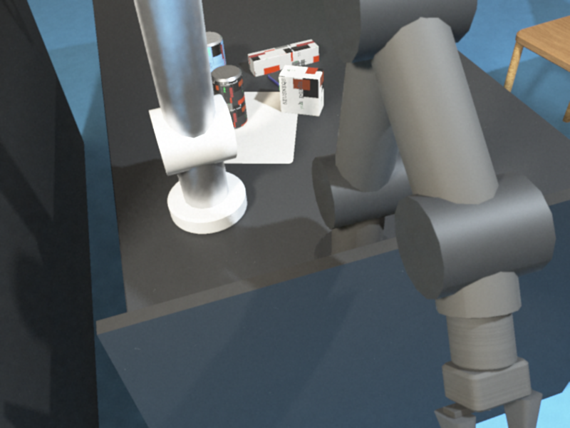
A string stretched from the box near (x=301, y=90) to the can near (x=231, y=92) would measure 0.156 meters.
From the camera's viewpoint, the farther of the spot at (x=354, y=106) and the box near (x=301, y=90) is the box near (x=301, y=90).
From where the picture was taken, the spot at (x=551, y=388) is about 1.226 meters away.
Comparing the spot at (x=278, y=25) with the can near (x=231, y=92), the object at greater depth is the spot at (x=278, y=25).
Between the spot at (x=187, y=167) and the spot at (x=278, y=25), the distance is 0.833 meters.
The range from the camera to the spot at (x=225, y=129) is 0.787 meters.
